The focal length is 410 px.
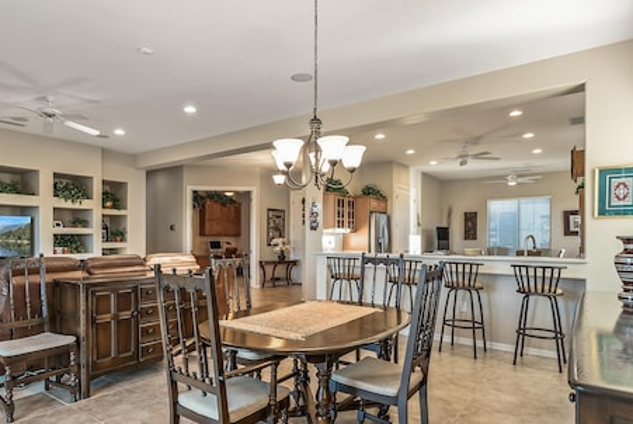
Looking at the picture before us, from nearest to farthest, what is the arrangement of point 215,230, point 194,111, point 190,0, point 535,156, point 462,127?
point 190,0, point 194,111, point 462,127, point 535,156, point 215,230

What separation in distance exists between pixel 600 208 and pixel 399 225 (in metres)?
5.47

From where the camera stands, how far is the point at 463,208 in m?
11.7

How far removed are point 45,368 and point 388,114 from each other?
4201mm

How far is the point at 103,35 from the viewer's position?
332 centimetres

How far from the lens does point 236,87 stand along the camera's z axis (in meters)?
4.52

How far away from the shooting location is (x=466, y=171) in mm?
10417

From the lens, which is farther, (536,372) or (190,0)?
(536,372)

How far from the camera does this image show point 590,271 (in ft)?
12.5

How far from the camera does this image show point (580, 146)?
7.58 metres

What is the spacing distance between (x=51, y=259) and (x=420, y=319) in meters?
3.11

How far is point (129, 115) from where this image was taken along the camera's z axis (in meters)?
5.50

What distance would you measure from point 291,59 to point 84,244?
5.52 m

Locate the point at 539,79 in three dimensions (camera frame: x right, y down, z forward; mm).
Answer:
(1987, -1178, 4042)

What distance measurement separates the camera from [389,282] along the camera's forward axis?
5.15 meters

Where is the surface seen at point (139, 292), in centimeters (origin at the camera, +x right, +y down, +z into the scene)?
(-151, 69, 338)

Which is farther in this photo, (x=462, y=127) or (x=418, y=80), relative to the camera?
(x=462, y=127)

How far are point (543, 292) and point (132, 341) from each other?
3750 mm

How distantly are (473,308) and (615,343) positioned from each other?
3530 mm

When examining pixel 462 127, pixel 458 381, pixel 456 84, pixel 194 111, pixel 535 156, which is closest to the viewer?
pixel 458 381

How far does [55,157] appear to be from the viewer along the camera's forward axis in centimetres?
668

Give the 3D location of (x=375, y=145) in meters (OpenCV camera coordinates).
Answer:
(0.98, -1.12, 7.34)
